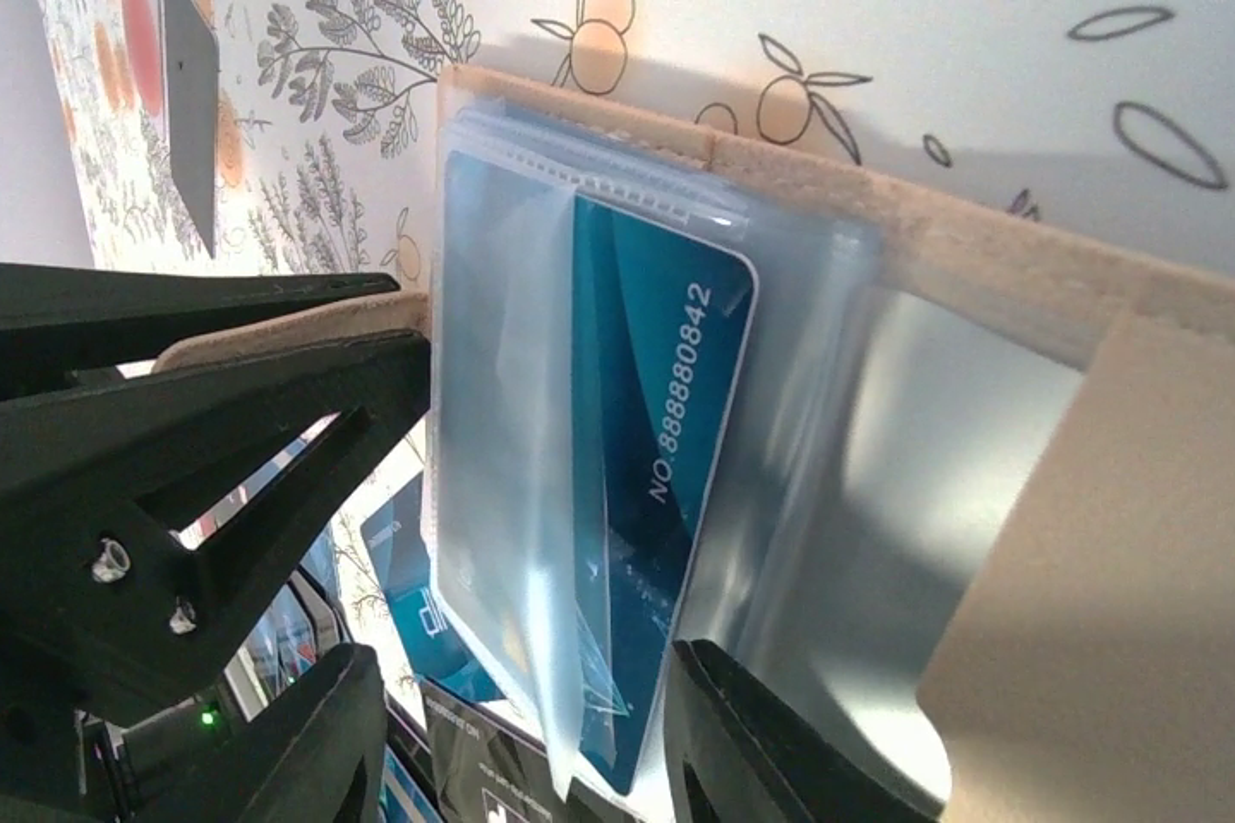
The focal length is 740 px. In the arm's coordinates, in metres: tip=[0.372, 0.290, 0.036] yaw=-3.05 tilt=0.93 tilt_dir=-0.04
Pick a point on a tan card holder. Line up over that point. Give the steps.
Tan card holder: pixel (1084, 676)
Spot straight below the gripper: (611, 642)
Offset right in the picture ~ 0.051 m
Offset up in the picture ~ 0.026 m (measured in the arm's xy plane; from this camera angle, the point appears below the landing spot)
Picture right, in the arm's axes = (cos(yaw), sin(yaw)) = (cos(-3.05), sin(-3.05)) = (-0.996, -0.091)
Picture up, in the arm's axes = (-sin(yaw), cos(yaw)) = (0.091, -0.996)
Move = offset right * picture right + offset up * picture up = 0.051 * (-0.996, -0.091) + 0.026 * (0.091, -0.996) = (-0.048, -0.031) m
New position = tip + move = (0.372, 0.290) + (-0.048, -0.031) = (0.324, 0.259) m
Length of the move = sqrt((-0.048)**2 + (-0.031)**2) = 0.057 m
Lined up to begin with (within 0.02 m)? 0.057 >= 0.02, so no
